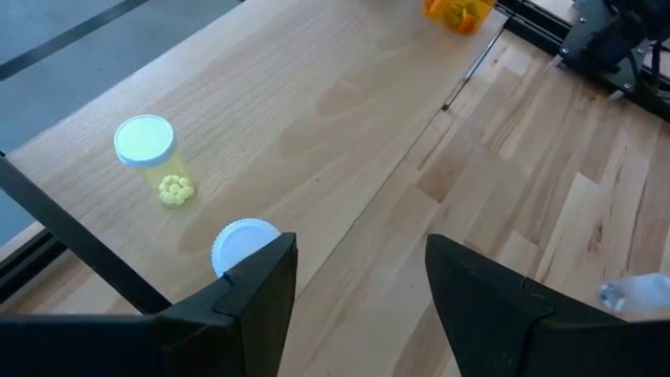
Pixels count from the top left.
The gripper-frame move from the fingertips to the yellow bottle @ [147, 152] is 98 mm left, 19 mm up and 56 mm forward.
